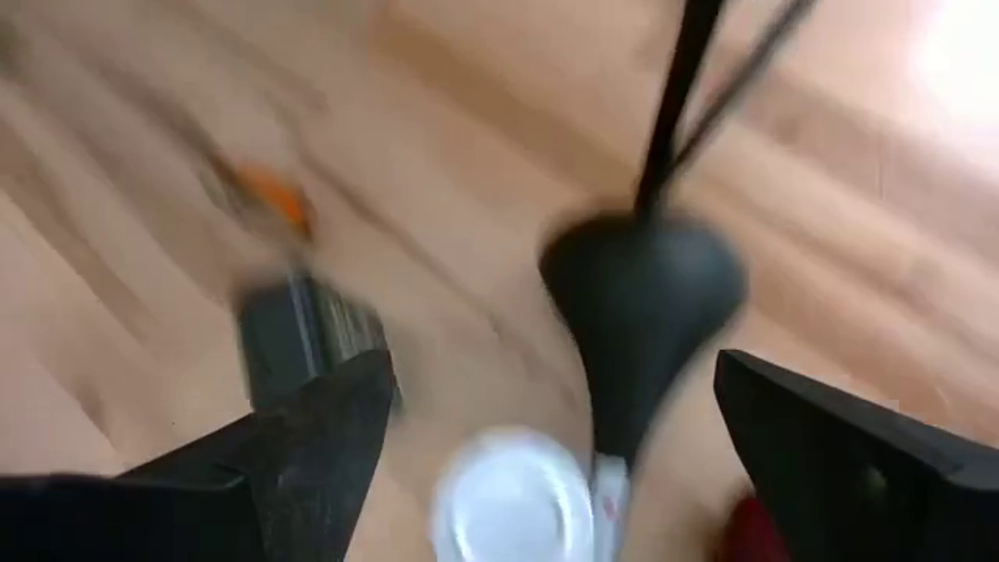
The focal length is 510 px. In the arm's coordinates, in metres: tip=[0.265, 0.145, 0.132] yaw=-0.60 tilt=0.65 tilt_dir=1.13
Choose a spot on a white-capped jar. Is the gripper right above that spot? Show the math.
White-capped jar: pixel (508, 498)
Going straight down, the gripper lands at: (568, 404)
Error right in the image ≈ -0.016 m
Error up in the image ≈ -0.030 m
Image right, in the arm's axes = (cos(yaw), sin(yaw)) = (cos(-0.60), sin(-0.60)) = (0.825, -0.565)
Image up, in the arm's axes = (-sin(yaw), cos(yaw)) = (0.565, 0.825)
Move = error right * image right + error up * image up = -0.016 * (0.825, -0.565) + (-0.030) * (0.565, 0.825) = (-0.030, -0.016) m
Target = tip + move = (0.265, 0.145) + (-0.030, -0.016) = (0.235, 0.129) m
Length of the move = sqrt((-0.030)^2 + (-0.016)^2) = 0.034 m
Lined up (within 0.02 m)? 0.034 >= 0.02, so no
